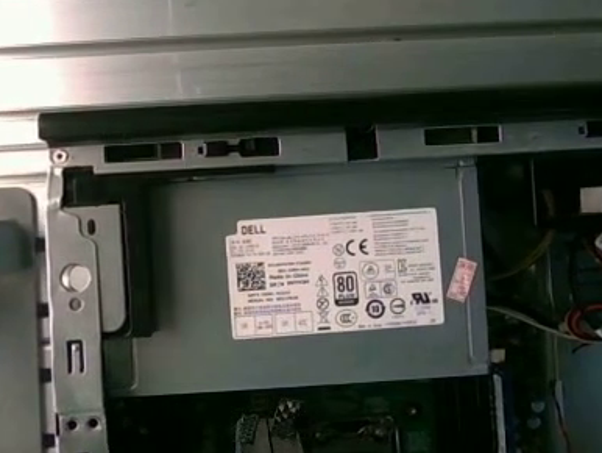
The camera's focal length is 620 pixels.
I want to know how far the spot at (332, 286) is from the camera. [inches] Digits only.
8.9
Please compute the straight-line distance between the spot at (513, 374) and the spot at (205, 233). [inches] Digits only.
9.4
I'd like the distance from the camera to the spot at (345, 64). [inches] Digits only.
15.1
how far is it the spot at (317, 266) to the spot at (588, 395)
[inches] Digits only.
9.9
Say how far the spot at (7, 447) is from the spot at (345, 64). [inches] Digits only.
12.2
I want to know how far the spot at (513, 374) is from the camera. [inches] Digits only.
14.9
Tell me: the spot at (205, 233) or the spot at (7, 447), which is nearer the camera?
spot at (205, 233)
